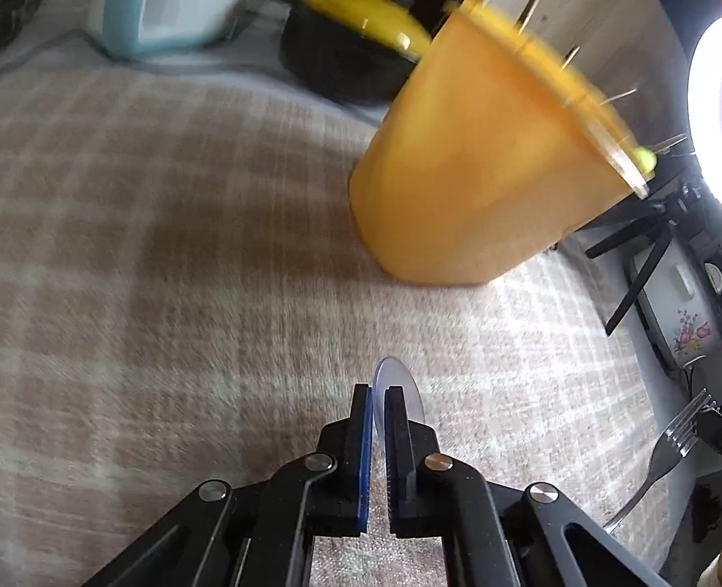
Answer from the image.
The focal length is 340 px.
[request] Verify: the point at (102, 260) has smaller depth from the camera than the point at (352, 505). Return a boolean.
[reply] False
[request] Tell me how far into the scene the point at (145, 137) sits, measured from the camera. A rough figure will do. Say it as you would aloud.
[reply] Sixteen centimetres.
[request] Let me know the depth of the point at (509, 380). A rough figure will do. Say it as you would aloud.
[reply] Twenty centimetres.
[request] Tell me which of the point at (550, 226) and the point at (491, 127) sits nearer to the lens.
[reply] The point at (491, 127).
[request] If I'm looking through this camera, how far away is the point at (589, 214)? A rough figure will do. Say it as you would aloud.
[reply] Sixteen centimetres.
